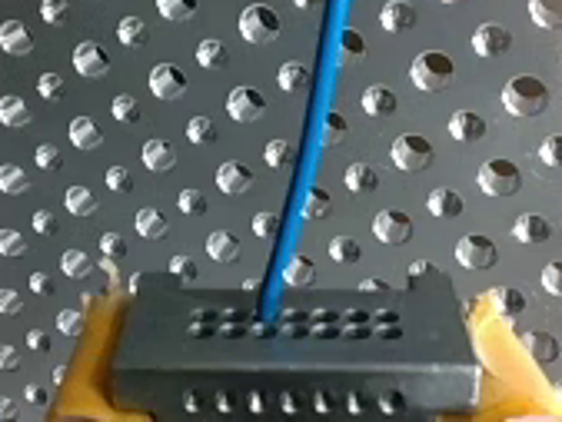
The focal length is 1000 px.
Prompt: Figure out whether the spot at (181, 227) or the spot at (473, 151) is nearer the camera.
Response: the spot at (473, 151)

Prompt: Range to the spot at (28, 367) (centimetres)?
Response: 29.5 cm

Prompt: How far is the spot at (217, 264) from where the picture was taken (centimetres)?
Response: 25.7 cm

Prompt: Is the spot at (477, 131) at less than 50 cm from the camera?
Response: yep

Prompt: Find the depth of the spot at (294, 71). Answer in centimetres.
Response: 22.8 cm

